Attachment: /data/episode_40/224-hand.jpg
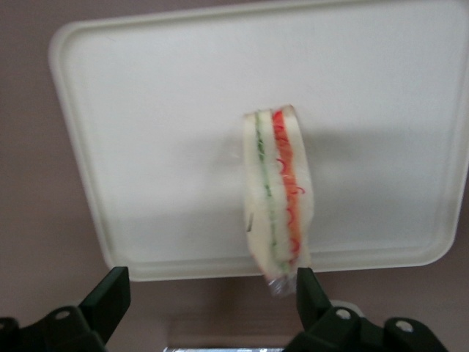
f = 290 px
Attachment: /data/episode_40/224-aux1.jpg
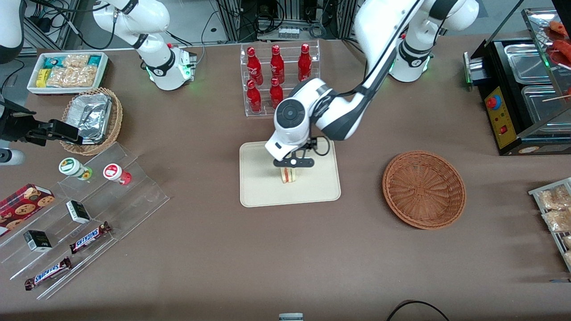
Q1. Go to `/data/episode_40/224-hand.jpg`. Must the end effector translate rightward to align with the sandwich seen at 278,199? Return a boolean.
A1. True

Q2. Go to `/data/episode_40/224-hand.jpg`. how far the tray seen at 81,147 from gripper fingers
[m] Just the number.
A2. 0.205

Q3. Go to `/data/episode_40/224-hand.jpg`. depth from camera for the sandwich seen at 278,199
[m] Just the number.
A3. 0.226

